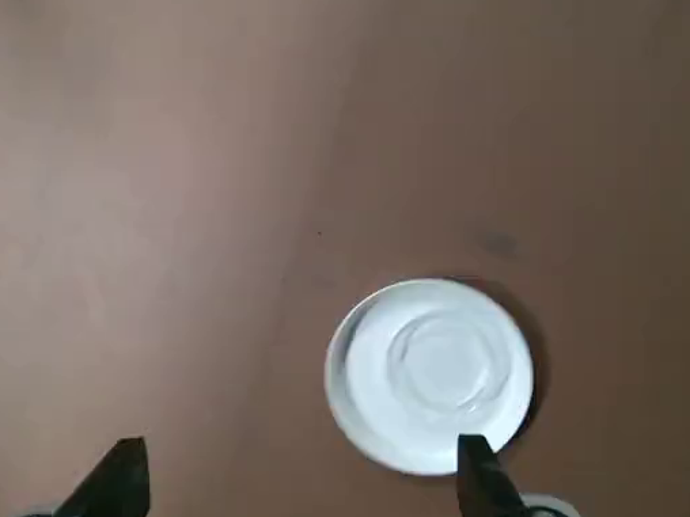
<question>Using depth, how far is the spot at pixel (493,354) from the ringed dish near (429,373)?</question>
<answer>61 mm</answer>
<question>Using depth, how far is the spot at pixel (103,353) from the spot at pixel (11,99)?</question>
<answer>273 mm</answer>
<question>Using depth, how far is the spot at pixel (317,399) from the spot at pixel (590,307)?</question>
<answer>266 mm</answer>
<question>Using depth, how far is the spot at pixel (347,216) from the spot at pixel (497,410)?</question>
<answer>226 mm</answer>
